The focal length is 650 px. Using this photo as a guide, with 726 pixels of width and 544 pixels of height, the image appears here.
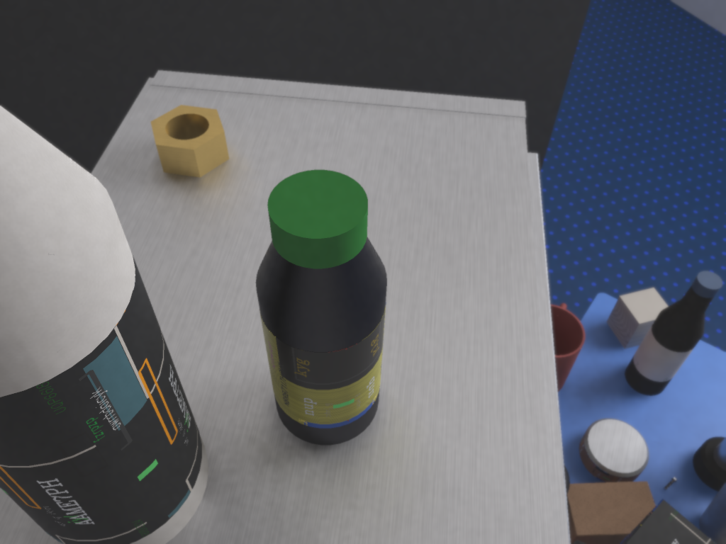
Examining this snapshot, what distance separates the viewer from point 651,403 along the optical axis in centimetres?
94.7

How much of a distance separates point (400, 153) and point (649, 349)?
658mm

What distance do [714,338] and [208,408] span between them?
7.096ft

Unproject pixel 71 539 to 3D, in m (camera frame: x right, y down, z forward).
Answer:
(-0.097, 0.089, 0.215)

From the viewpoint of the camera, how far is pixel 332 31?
862mm

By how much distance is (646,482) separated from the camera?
78.6 cm

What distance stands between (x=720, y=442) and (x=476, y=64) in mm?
644

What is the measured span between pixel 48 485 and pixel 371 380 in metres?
0.112

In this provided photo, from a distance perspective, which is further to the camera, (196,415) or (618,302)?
(618,302)

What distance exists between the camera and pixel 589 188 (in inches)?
99.71

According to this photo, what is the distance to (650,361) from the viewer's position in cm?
90.6

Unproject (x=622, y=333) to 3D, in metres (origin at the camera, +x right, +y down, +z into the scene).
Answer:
(0.404, 0.097, 1.007)

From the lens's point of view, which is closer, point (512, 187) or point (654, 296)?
point (512, 187)

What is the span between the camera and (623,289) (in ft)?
7.218

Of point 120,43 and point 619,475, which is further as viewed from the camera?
point 619,475

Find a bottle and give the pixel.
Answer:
(672, 337)

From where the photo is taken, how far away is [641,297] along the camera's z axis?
99.1 cm

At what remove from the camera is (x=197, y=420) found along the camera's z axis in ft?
0.892

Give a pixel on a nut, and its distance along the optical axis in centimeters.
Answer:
(192,151), 35.8 centimeters
